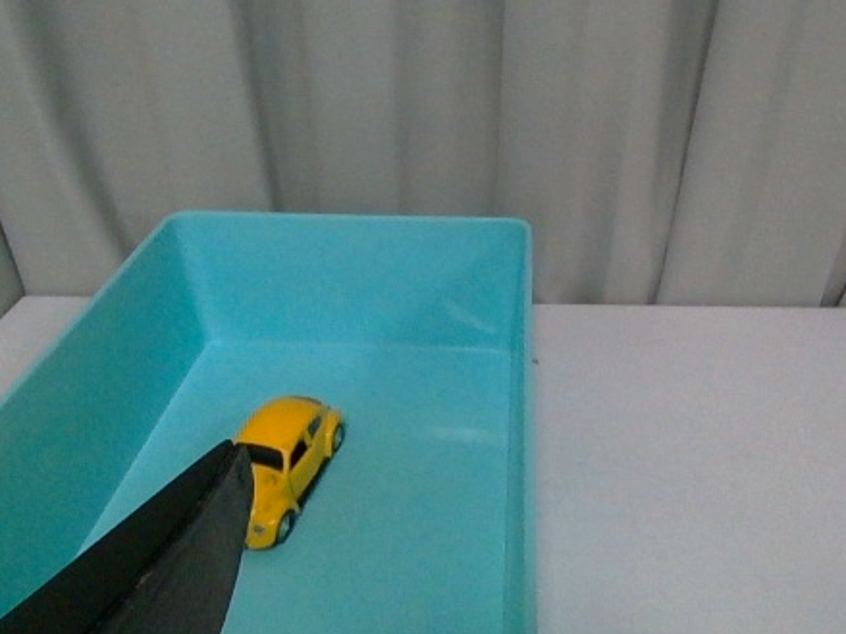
The off-center distance of the yellow beetle toy at (290, 469) from the gripper centerline is 102 millimeters to the left.
In the tool frame, the up-or-down offset from the tool line to the yellow beetle toy at (290, 469) is 199 millimeters down.
